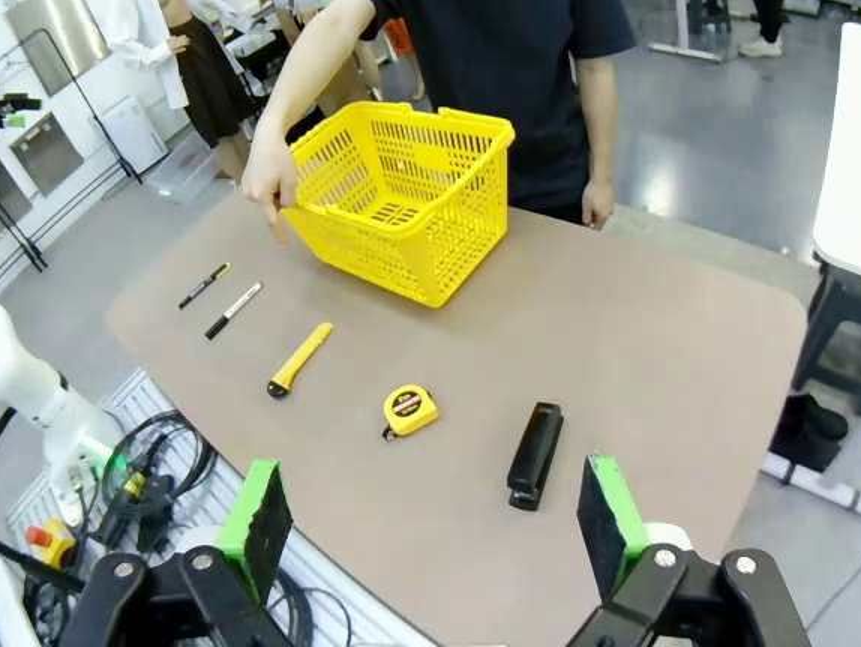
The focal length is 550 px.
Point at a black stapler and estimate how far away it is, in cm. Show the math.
Pixel: (537, 448)
Edges: (518, 508), (549, 404)
Apparent size = √((549 − 518)² + (508 − 404)²) = 109 px
True size ≈ 12.0 cm
Depth = focal length × true size / apparent size = 550 × 12.0 / 109 = 60.6 cm
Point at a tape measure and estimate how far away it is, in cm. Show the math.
Pixel: (411, 410)
Edges: (388, 419), (431, 397)
Apparent size = √((431 − 388)² + (419 − 397)²) = 48 px
True size ≈ 5.9 cm
Depth = focal length × true size / apparent size = 550 × 5.9 / 48 = 67.6 cm
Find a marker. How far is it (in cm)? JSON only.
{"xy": [213, 331], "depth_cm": 89.3}
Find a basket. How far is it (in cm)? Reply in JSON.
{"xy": [401, 195], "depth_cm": 98.5}
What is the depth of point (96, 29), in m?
3.179
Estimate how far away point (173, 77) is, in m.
2.048
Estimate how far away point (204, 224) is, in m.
1.166
